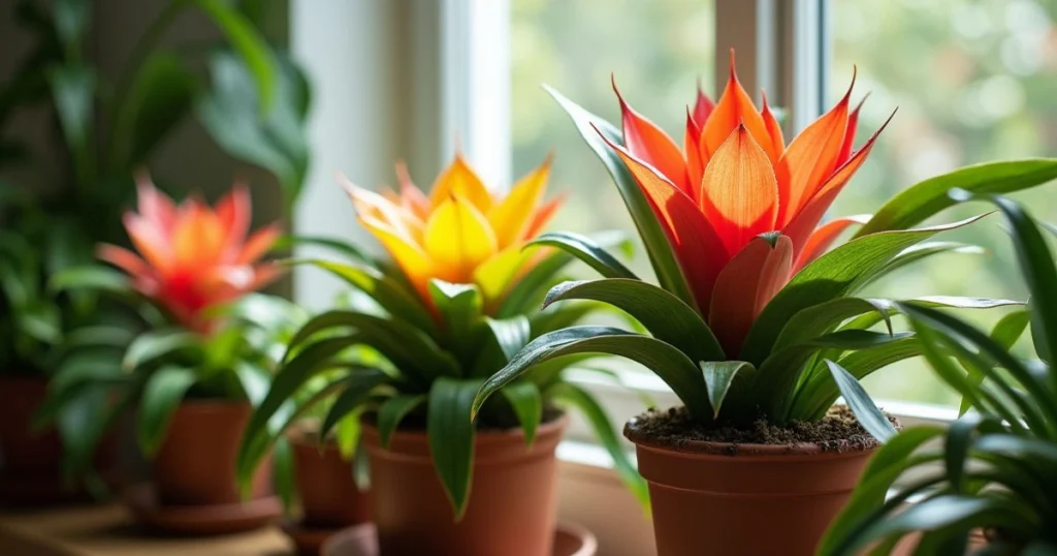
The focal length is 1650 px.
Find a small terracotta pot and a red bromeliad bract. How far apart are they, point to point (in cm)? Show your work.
Small terracotta pot: at (744, 495), depth ≈ 89.2 cm
Red bromeliad bract: at (743, 197), depth ≈ 92.0 cm
Difference across the image ≈ 16.2 cm
Depth difference = 92.0 - 89.2 = 2.8 cm
Straight-line distance = sqrt(difference across the image^2 + depth difference^2) = sqrt(16.2^2 + 2.8^2) = 16.4 cm
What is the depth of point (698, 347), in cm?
93.3
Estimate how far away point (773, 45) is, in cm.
120.5
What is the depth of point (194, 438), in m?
1.359
